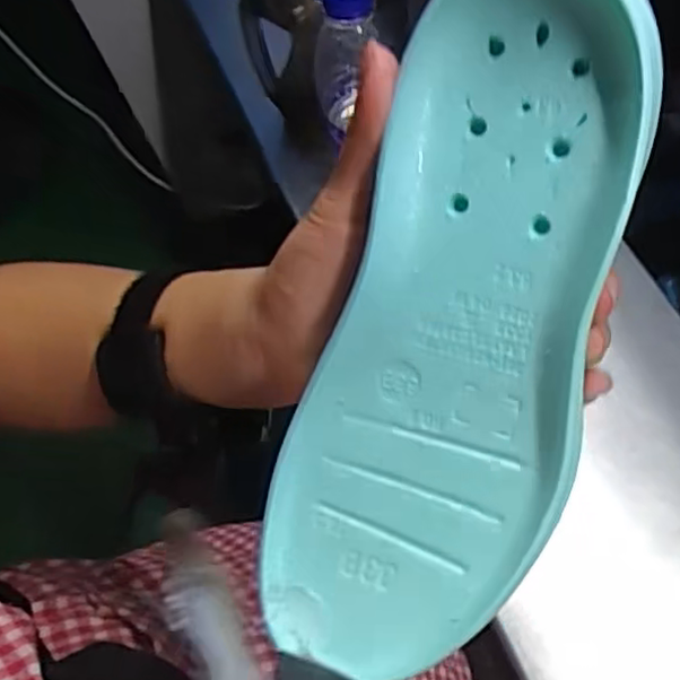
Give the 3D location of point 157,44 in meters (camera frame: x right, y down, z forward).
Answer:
(-0.295, -0.490, 1.281)

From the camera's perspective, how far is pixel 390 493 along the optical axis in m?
0.251

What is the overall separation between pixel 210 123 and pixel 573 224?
129.0cm

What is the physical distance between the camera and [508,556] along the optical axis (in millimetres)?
234

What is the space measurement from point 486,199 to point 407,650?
144mm

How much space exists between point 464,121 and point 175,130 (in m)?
1.342

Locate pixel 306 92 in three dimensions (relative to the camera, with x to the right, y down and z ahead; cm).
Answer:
(-2.9, -22.6, 68.6)

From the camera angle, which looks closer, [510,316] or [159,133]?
[510,316]

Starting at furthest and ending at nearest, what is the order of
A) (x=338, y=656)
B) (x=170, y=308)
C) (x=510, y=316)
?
(x=170, y=308) > (x=338, y=656) > (x=510, y=316)

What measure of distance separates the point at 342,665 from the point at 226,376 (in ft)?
0.368

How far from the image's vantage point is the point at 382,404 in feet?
0.809

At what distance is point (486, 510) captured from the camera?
238 millimetres

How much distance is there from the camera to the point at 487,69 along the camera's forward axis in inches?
8.34

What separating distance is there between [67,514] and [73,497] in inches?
0.52

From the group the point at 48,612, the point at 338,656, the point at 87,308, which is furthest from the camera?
the point at 48,612

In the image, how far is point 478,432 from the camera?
23.7cm

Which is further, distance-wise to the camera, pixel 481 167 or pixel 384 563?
pixel 384 563

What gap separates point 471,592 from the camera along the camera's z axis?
9.36 inches

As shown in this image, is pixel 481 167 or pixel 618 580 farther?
pixel 618 580

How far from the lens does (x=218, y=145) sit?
1455mm

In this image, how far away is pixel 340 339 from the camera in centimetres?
24.5

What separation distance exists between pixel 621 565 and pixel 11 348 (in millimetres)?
382

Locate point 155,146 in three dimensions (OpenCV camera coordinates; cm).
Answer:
(-33.6, -36.3, 145.3)
